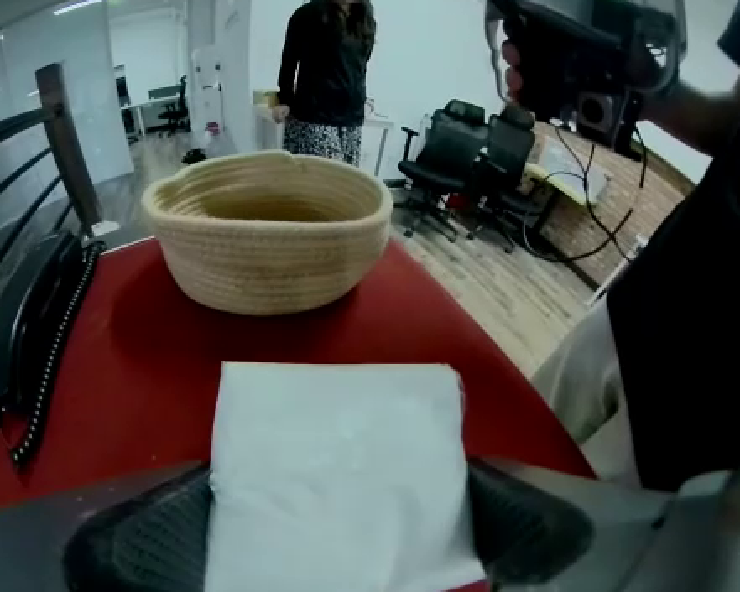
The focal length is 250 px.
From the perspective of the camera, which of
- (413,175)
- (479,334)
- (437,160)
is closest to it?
(479,334)

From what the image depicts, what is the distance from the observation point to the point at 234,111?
1.881 m

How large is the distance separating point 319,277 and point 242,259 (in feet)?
0.182

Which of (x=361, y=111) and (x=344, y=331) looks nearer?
(x=344, y=331)

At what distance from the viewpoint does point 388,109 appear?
216.3 centimetres

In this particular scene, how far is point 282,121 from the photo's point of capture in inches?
49.15

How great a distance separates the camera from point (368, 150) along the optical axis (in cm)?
231.1

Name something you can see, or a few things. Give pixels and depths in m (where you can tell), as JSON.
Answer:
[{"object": "white packet", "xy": [341, 482]}, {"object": "woven container", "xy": [269, 232], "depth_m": 0.144}, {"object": "red desk", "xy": [118, 393], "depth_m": 0.124}]

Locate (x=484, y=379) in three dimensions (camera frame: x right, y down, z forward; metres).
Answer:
(0.101, 0.070, 0.205)

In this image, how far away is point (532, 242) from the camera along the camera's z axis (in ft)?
8.456

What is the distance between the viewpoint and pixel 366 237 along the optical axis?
0.180 metres

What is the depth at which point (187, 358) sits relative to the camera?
15.9cm

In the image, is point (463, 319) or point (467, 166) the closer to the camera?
point (463, 319)

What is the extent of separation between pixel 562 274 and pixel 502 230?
2.536 feet

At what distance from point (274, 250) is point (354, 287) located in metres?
0.111

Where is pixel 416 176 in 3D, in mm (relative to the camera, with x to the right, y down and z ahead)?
(352, -881, 1827)

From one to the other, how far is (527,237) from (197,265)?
3151 millimetres

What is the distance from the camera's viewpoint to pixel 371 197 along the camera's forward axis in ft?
0.757
